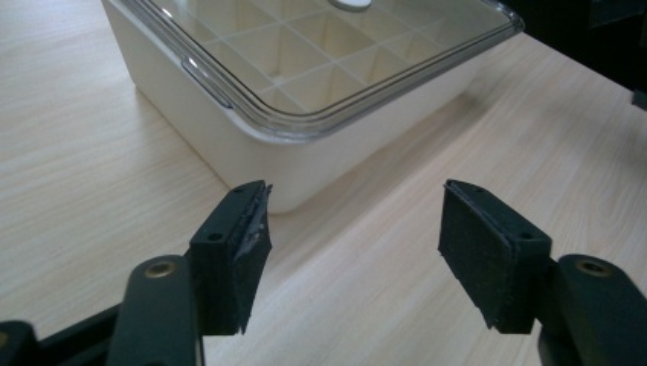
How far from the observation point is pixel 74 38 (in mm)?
285

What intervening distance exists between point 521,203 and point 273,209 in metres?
0.203

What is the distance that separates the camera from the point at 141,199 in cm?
20.6

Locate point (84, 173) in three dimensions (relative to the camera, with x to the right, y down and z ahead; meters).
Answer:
(-0.152, -0.007, 0.209)

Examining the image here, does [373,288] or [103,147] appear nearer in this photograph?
[373,288]

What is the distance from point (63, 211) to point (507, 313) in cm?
22.7

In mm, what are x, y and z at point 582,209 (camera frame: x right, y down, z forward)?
(221, 23, 281)

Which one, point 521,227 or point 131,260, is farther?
point 131,260

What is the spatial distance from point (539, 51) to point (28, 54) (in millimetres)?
588

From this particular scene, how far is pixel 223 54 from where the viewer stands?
0.248 m

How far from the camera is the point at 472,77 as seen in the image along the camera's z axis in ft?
1.071

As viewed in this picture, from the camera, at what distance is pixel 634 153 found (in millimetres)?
348

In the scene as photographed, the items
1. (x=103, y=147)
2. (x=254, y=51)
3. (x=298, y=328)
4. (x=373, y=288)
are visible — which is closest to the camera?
(x=298, y=328)

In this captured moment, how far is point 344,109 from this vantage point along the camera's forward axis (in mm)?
164

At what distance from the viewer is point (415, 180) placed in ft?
0.862

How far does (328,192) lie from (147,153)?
129 mm

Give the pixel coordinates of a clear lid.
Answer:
(305, 63)

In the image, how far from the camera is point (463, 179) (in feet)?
0.901
